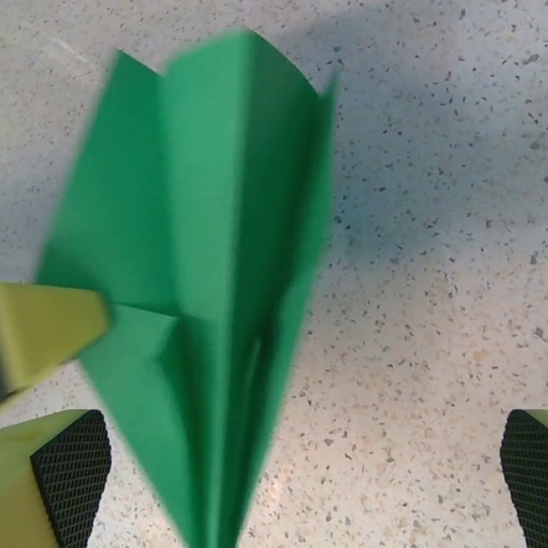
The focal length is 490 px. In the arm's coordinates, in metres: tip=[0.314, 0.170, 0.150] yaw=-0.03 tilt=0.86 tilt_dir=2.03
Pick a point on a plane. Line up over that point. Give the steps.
Plane: at (211, 288)
Where the gripper would land: (459, 410)
Error right in the image: about -0.058 m
Error up in the image: about 0.042 m
Image right, in the arm's axes = (cos(yaw), sin(yaw)) = (cos(-0.03), sin(-0.03)) = (1.000, -0.030)
Image up, in the arm's axes = (-sin(yaw), cos(yaw)) = (0.030, 1.000)
Move = error right * image right + error up * image up = -0.058 * (1.000, -0.030) + 0.042 * (0.030, 1.000) = (-0.057, 0.044) m
New position = tip + move = (0.314, 0.170) + (-0.057, 0.044) = (0.257, 0.214) m
Distance to move = sqrt((-0.057)^2 + 0.044^2) = 0.072 m
Lined up to begin with (within 0.02 m)? 0.072 >= 0.02, so no
